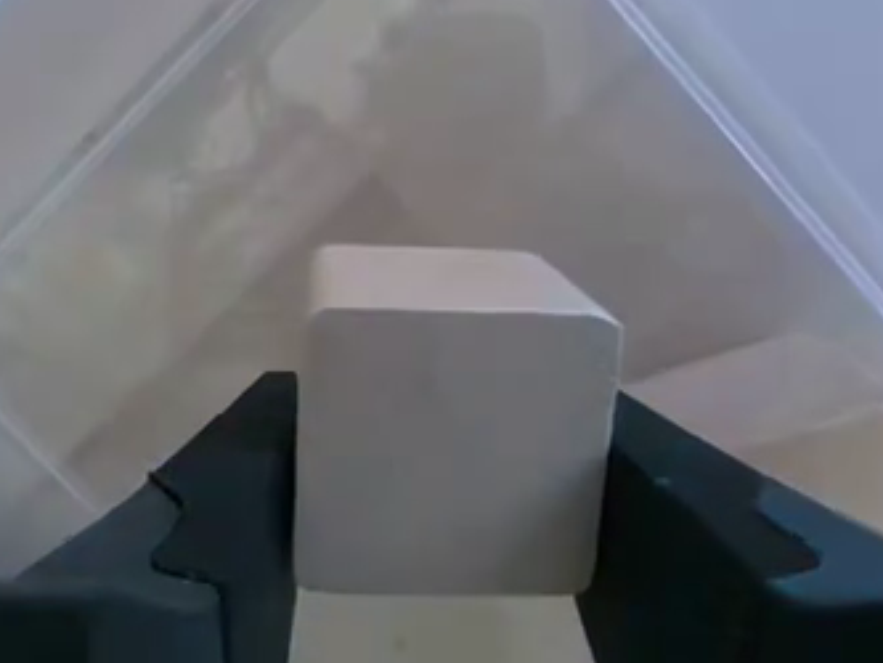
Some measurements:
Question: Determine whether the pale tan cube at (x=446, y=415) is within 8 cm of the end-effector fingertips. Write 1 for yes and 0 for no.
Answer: 1

